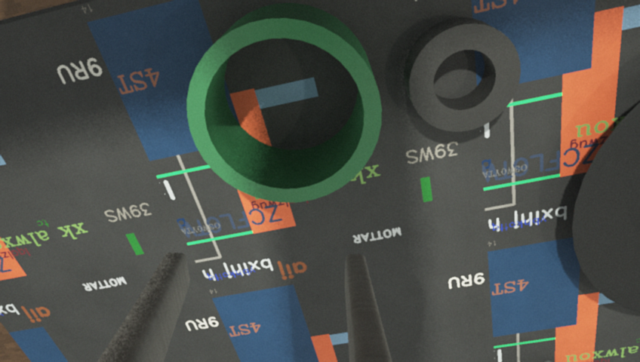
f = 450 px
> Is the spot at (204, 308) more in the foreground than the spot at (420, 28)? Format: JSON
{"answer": false}
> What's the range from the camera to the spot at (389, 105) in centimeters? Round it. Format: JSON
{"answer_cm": 26}
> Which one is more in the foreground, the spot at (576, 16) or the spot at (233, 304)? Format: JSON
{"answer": "spot at (576, 16)"}
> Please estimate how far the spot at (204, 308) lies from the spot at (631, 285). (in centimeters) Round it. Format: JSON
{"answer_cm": 30}
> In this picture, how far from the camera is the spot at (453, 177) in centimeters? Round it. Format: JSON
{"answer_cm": 29}
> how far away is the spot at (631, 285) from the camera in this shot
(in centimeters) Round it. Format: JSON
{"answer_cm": 30}
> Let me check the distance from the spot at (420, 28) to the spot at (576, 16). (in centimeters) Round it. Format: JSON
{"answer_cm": 8}
